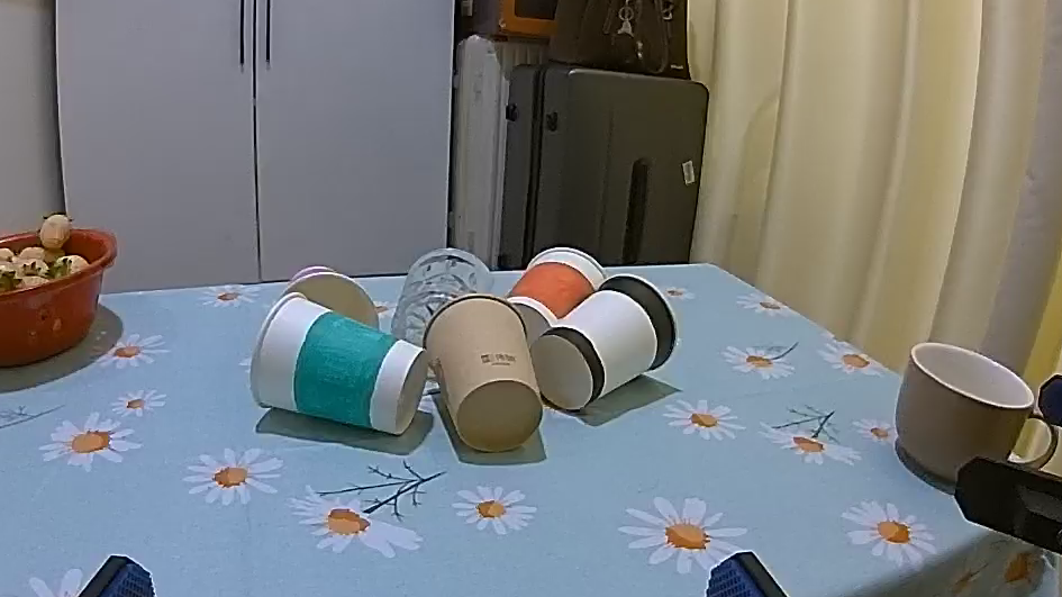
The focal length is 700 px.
<question>After the wrist spins the camera half a turn around its viewing axis, where would the teal-banded cup at (316, 361) be relative to the beige mug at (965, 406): left or right?</question>
<answer>Right.</answer>
<question>Hit the beige mug sideways toward the farthest side edge of the frame. Which way is that, right or left?</question>
<answer>Left.</answer>
<question>In image terms, which way, right or left, should the gripper shift to go from the teal-banded cup at (316, 361) over to the brown paper cup at (478, 345)?</question>
<answer>Right.</answer>
<question>After a horizontal flip of this frame, like a selfie preview, where would the orange bowl at (3, 331) appear: left or right?</question>
<answer>Right.</answer>
